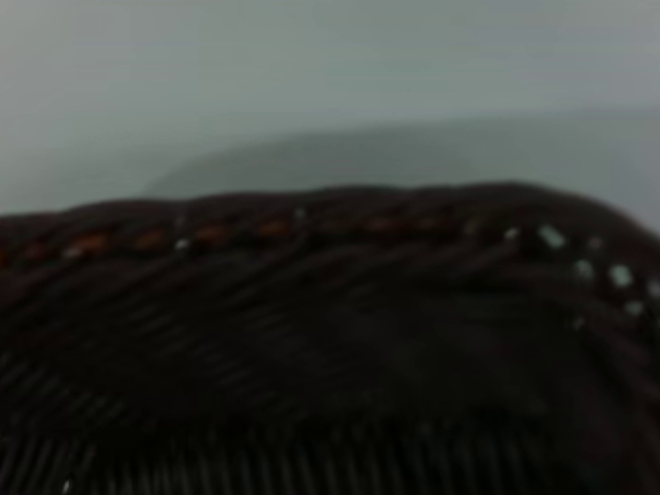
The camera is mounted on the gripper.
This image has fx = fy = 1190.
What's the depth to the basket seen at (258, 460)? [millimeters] I'd estimate 340 millimeters.
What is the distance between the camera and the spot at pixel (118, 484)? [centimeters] Its depth is about 34.9 centimeters.
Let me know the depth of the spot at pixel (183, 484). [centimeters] 34.5 centimeters or so.
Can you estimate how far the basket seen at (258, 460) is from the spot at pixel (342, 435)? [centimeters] Looks like 2.6 centimeters.
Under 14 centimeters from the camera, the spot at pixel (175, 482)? no
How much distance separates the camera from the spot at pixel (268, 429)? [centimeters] The spot at pixel (268, 429) sits about 33.9 centimeters away.
